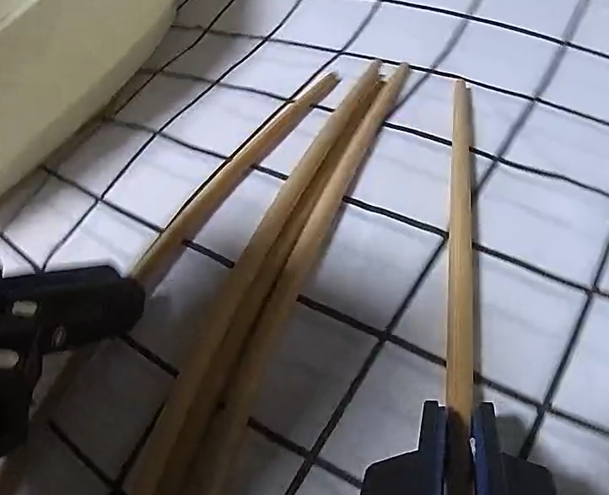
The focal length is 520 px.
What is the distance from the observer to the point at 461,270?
0.475 feet

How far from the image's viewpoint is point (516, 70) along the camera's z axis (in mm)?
198

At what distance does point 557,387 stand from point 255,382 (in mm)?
82

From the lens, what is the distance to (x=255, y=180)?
193 mm

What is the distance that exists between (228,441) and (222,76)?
178 millimetres

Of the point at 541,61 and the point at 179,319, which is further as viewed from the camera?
the point at 541,61

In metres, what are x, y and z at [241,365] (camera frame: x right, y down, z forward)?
(-0.019, 0.033, 0.145)

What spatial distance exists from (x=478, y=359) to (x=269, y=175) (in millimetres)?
103

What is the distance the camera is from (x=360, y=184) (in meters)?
0.18

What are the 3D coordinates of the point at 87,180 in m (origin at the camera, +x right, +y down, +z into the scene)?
(-0.102, -0.032, 0.225)

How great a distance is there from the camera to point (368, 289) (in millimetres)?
152

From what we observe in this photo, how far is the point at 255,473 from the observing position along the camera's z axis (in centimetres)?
12.7

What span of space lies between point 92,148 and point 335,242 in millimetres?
147

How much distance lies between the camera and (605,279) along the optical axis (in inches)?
5.23

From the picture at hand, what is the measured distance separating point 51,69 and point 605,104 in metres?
0.24

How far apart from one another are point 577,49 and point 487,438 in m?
0.18

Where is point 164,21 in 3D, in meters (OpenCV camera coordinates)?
(-0.087, -0.128, 0.273)

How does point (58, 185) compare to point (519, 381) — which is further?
point (58, 185)

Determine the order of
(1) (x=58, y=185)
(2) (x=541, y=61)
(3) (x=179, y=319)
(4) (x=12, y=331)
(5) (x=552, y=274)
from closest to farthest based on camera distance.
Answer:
1. (4) (x=12, y=331)
2. (5) (x=552, y=274)
3. (3) (x=179, y=319)
4. (2) (x=541, y=61)
5. (1) (x=58, y=185)

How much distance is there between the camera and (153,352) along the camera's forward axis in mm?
159

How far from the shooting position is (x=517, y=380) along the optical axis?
123mm

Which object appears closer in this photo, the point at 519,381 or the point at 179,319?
the point at 519,381

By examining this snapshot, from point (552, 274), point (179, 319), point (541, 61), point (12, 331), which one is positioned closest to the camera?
point (12, 331)
